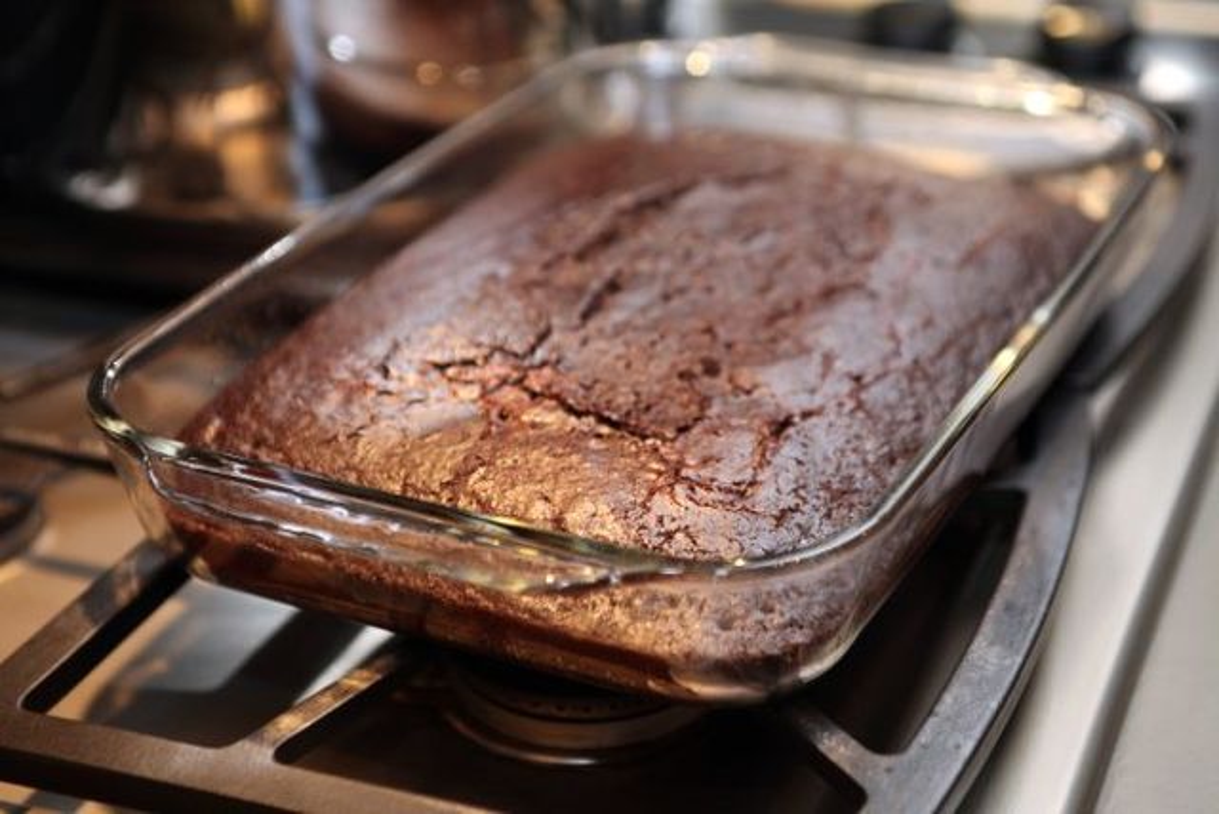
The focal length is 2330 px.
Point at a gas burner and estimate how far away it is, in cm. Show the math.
Position in the image: (555, 715)
Edges: (454, 698), (692, 723)
Span in the image = √((692 − 454)² + (723 − 698)²) = 239 px
Physical span ≈ 7.2 cm
Distance from the camera = focal length × physical span ÷ span in the image = 2330 × 7.2 ÷ 239 = 70.2 cm
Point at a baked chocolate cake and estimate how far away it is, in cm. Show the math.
Position in the image: (646, 391)
Edges: (181, 529), (1080, 246)
Span in the image = √((1080 − 181)² + (529 − 246)²) = 942 px
Physical span ≈ 30.6 cm
Distance from the camera = focal length × physical span ÷ span in the image = 2330 × 30.6 ÷ 942 = 75.7 cm
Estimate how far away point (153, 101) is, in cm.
97.5
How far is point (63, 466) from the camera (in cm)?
83.6
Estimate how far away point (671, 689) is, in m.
0.657
